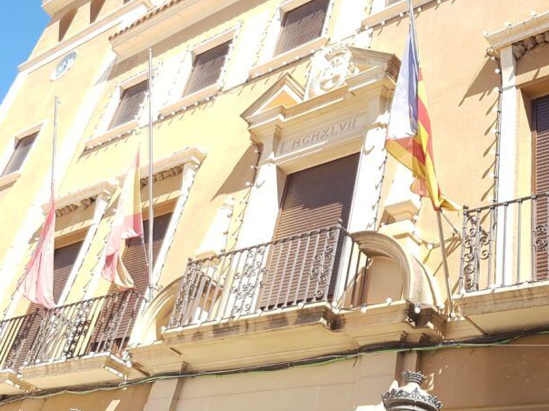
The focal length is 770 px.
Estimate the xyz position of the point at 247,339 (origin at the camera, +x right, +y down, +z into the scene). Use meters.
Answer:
(-0.23, 1.17, 6.89)

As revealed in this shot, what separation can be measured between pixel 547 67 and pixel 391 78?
71.7 inches

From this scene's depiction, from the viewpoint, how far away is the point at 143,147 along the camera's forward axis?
1131cm

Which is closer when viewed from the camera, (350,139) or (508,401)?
(508,401)

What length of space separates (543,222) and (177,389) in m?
3.85

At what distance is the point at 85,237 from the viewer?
1079cm

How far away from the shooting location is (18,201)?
13.1m

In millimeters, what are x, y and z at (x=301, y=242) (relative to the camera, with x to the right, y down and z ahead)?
(278, 375, 7958)

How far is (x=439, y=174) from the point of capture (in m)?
7.06

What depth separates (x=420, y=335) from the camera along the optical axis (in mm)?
6099

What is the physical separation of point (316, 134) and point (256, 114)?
98 cm

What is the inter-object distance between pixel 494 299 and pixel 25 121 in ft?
39.1

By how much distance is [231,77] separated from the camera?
10.9 meters

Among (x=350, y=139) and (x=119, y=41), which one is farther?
(x=119, y=41)

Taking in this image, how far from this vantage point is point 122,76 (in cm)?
1340

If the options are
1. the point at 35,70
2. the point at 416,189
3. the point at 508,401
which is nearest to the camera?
the point at 508,401

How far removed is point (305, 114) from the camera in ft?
29.0

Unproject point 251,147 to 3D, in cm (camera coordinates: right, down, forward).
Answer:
(-29, -71, 942)

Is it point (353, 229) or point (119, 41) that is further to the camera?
point (119, 41)

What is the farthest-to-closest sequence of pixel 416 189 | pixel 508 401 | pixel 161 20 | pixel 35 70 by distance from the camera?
pixel 35 70
pixel 161 20
pixel 416 189
pixel 508 401

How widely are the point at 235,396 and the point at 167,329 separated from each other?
916mm

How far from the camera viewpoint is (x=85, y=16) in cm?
1624

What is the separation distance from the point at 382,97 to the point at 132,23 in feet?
22.8
